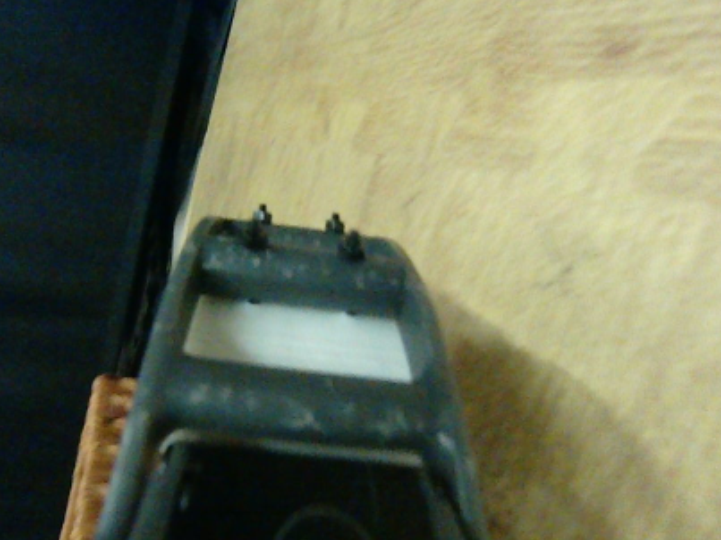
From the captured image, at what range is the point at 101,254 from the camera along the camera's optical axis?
1.706ft

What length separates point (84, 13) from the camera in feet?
1.55

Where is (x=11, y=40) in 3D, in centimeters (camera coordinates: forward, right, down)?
(44.7, -33.0, -21.7)

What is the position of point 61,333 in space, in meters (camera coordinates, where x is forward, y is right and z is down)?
(0.514, -0.312, 0.069)

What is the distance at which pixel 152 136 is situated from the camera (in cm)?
52.3

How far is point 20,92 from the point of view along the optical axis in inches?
18.04

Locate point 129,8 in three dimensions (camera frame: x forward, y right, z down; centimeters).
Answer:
(49.2, -23.3, -26.4)

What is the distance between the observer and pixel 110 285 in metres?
0.53

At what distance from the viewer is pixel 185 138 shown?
0.54 meters

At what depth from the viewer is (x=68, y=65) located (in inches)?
18.67

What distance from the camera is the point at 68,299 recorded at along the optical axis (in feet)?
1.68

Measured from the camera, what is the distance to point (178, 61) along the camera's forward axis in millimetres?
522
